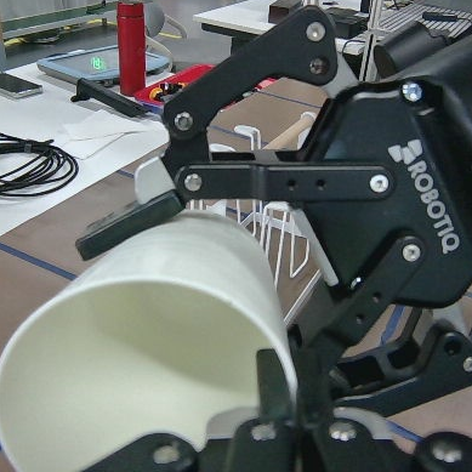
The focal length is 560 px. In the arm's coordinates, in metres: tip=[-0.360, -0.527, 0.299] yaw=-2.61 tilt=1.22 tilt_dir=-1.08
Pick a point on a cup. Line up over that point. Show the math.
Cup: at (143, 347)
Spot straight below the gripper: below the image
Error right in the image ≈ -0.051 m
Error up in the image ≈ 0.043 m
Image right, in the arm's axes = (cos(yaw), sin(yaw)) = (cos(-2.61), sin(-2.61)) = (-0.862, -0.507)
Image up, in the arm's axes = (-sin(yaw), cos(yaw)) = (0.507, -0.862)
Move = error right × image right + error up × image up = -0.051 × (-0.862, -0.507) + 0.043 × (0.507, -0.862) = (0.066, -0.011) m
Goal = tip + move = (-0.360, -0.527) + (0.066, -0.011) = (-0.294, -0.538) m
Distance to move = √(0.066² + (-0.011)²) = 0.067 m
Lined up before the move (within 0.02 m)? 0.067 ≥ 0.02, so no
